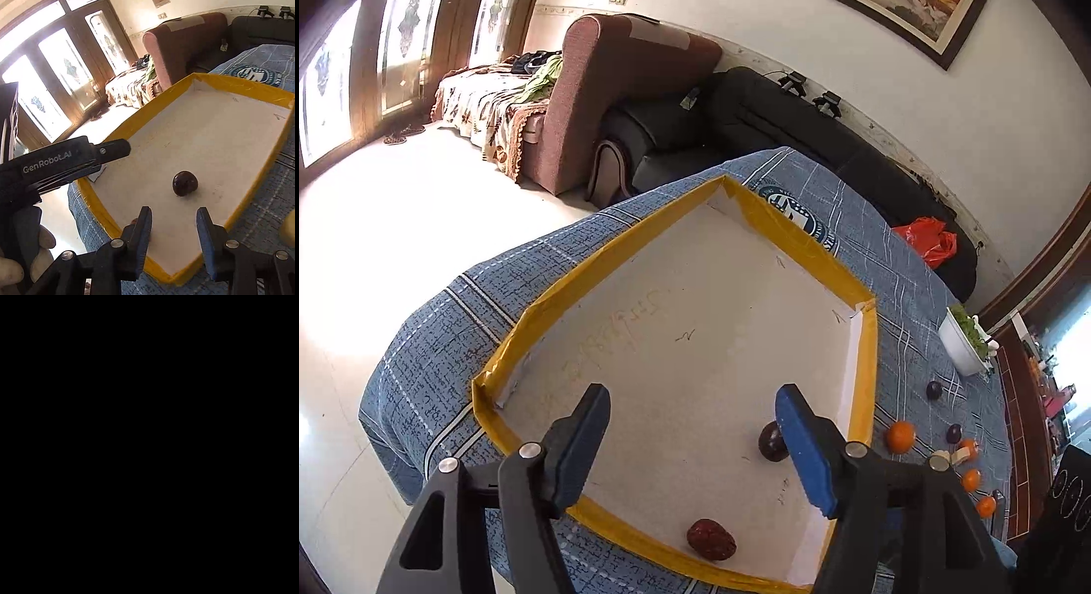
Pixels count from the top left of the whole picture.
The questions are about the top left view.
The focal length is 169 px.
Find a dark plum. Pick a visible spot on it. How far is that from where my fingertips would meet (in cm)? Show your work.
Where the fingertips would meet: at (174, 213), depth ≈ 12.9 cm
Dark plum: at (185, 183), depth ≈ 18.7 cm
Forward = object depth − fingertip depth = 18.7 − 12.9 = 5.8 cm
Right of the fingertips ≈ 1.3 cm
Down from the fingertips ≈ -1.9 cm
Total distance = √(forward² + right² + down²) = √(5.8² + 1.3² + (-1.9)²) = 6.2 cm
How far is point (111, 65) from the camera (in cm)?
259.2
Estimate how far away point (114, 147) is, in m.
0.150
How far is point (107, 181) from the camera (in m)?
0.258
